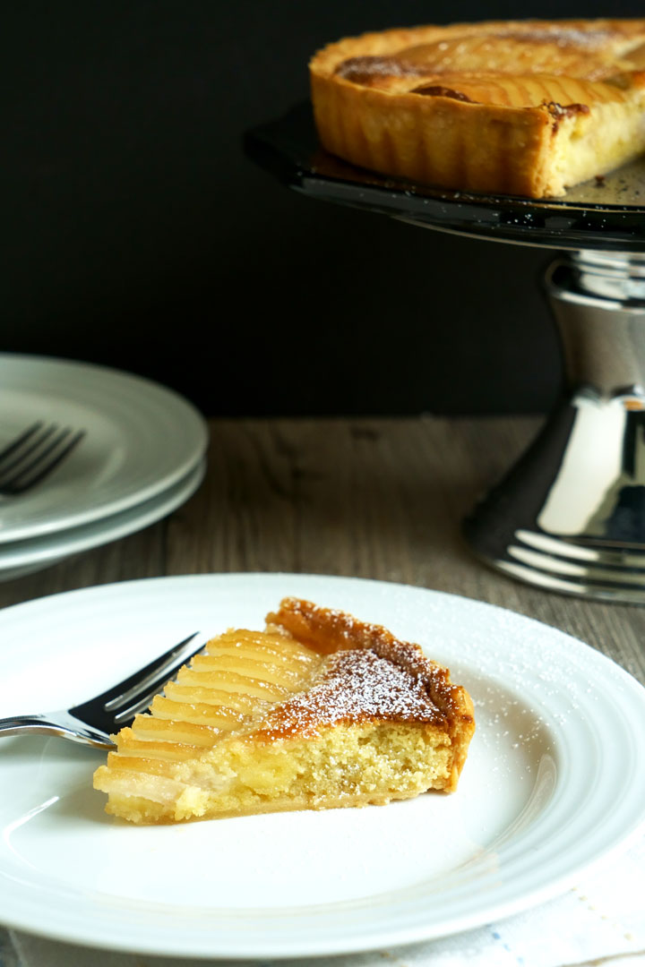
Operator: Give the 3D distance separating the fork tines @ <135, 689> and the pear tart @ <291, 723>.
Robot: About 6.4 centimeters
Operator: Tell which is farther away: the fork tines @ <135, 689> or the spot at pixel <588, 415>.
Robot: The spot at pixel <588, 415>
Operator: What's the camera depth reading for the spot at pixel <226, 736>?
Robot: About 51.4 centimeters
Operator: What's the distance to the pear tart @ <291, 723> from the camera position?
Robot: About 51.6 centimeters
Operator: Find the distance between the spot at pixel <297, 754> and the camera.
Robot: About 51.6 centimeters
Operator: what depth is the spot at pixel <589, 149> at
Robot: About 65.3 centimeters
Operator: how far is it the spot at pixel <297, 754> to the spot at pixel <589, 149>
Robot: About 27.2 centimeters
